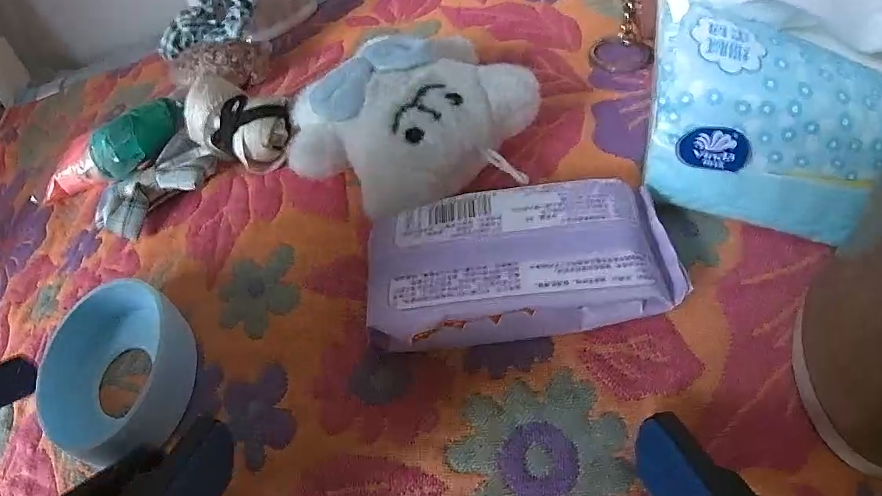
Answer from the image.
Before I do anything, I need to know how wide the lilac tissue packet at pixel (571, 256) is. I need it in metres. approx. 0.041 metres
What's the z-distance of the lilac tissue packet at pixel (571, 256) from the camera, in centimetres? approx. 11.7 centimetres
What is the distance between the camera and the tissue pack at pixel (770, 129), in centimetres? approx. 9.9 centimetres
